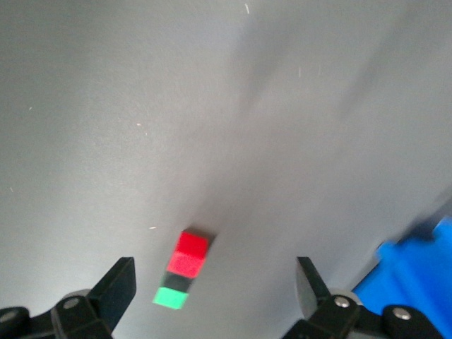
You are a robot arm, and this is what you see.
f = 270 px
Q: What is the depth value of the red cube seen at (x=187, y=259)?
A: 30.1 centimetres
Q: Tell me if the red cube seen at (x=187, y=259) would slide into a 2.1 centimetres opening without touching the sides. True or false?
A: false
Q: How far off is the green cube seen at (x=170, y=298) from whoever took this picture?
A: 33.1 centimetres
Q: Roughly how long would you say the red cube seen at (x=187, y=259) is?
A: 4.8 centimetres
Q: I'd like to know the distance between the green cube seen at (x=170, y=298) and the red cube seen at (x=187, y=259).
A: 6.9 centimetres
